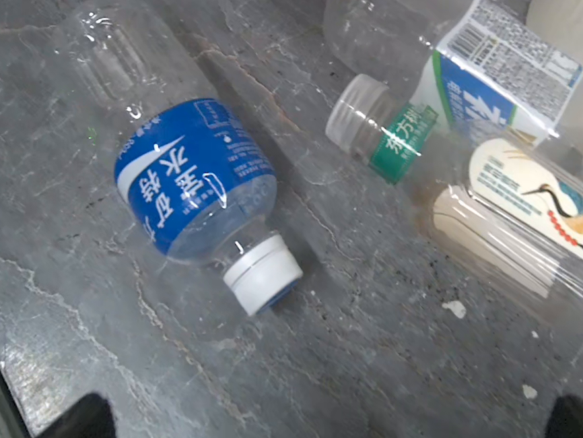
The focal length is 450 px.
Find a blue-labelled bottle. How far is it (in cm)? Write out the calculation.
Location: (194, 173)
Edge pixels: (72, 13), (281, 297)
Span in pixels = √((281 - 72)² + (297 - 13)²) = 353 px
Real span ≈ 16.1 cm
Distance from the camera = focal length × real span / span in pixels = 450 × 16.1 / 353 = 20.5 cm
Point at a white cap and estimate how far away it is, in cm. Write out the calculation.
Location: (266, 271)
Edge pixels: (235, 295), (292, 254)
Span in pixels = √((292 - 235)² + (295 - 254)²) = 70 px
Real span ≈ 2.9 cm
Distance from the camera = focal length × real span / span in pixels = 450 × 2.9 / 70 = 18.6 cm
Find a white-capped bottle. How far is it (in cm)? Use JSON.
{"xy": [410, 27], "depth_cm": 24.4}
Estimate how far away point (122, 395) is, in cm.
20.9
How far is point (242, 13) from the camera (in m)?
0.307
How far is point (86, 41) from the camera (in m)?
0.214
